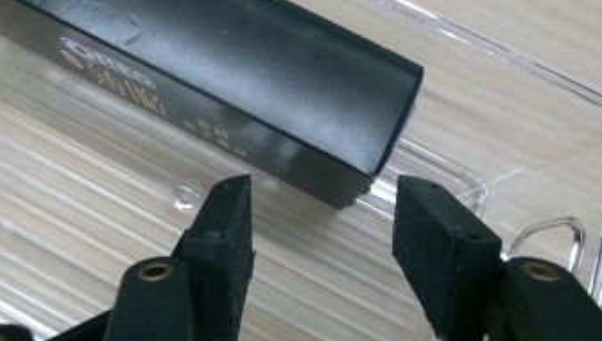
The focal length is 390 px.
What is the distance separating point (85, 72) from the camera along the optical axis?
6.86 inches

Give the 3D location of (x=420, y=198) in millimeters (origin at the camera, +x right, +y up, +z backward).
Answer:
(27, -6, -89)

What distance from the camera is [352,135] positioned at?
13.0cm

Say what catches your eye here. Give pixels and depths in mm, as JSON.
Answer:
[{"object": "black box", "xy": [181, 65], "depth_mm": 131}]

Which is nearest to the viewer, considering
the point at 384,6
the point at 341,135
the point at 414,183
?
the point at 414,183

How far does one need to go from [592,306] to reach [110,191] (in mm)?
174

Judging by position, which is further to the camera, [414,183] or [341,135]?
[341,135]

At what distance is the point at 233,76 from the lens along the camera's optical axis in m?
0.13

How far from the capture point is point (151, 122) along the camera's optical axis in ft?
0.61

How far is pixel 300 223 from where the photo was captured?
0.18 m

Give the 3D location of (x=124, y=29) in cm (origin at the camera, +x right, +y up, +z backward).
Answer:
(-6.0, 4.8, -13.3)

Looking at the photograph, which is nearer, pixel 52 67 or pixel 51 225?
pixel 51 225

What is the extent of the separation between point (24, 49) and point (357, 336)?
0.21 metres

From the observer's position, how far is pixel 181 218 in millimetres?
173

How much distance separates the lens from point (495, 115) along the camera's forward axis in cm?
21.1

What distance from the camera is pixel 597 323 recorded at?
57 millimetres

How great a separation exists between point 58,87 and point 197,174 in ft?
0.27

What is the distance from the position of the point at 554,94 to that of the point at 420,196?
0.588ft
